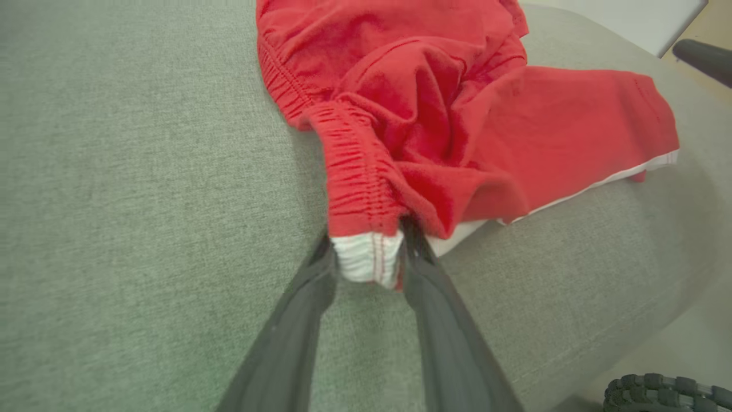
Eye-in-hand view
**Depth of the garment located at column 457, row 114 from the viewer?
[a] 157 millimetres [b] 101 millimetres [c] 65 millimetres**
a

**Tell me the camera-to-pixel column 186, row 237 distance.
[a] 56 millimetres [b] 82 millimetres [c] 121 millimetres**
c

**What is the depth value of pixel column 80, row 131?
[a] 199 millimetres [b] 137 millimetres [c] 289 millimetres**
b

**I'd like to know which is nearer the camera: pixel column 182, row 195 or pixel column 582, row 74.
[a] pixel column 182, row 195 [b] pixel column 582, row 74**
a

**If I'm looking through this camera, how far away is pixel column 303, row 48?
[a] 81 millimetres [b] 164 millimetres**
b

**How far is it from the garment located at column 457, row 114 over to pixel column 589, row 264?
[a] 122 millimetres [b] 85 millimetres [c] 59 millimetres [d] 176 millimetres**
a

